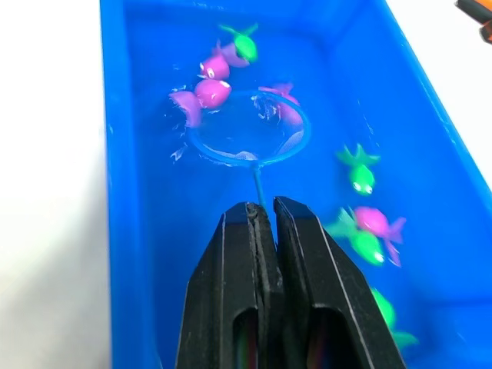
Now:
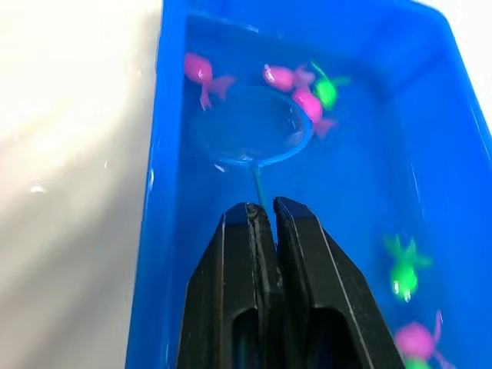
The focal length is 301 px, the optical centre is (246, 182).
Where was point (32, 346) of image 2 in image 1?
[44, 288]
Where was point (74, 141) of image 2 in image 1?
[49, 121]
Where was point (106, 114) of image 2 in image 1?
[73, 96]
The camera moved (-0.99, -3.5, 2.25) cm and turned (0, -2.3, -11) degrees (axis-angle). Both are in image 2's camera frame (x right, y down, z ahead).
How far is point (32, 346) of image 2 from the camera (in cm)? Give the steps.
In image 1: (44, 288)
Lens distortion: small
Corrected for the turn = (44, 288) rotated by (0, 2.3, 11) degrees = (45, 247)
Parallax in y = 247 - 346 = -99 px
Pixels from centre = 247 - 182 = 65 px
Depth = (focal length * move down - pixels from centre * move ahead) / parallax = (301 * (-3.5) - 65 * 2.25) / (-99) = (-1053.5 - 146.25) / (-99) = -1199.75 / (-99) = 12.1 cm
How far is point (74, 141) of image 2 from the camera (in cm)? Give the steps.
In image 1: (49, 121)
Lens distortion: small
Corrected for the turn = (49, 121) rotated by (0, 2.3, 11) degrees = (80, 88)
Parallax in y = 88 - 141 = -53 px
Pixels from centre = 88 - 182 = -94 px
Depth = (focal length * move down - pixels from centre * move ahead) / parallax = (301 * (-3.5) - (-94) * 2.25) / (-53) = (-1053.5 - (-211.5)) / (-53) = -842 / (-53) = 15.9 cm
